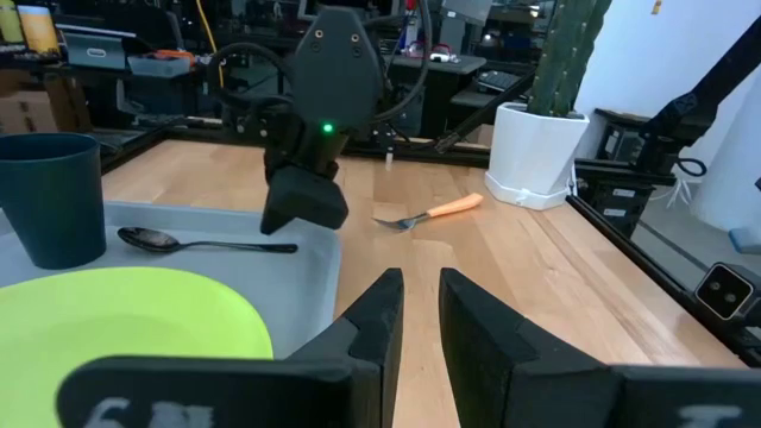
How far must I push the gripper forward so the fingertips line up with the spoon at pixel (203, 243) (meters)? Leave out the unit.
0.28

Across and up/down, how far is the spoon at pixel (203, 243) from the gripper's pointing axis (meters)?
0.21 left, then 0.11 down

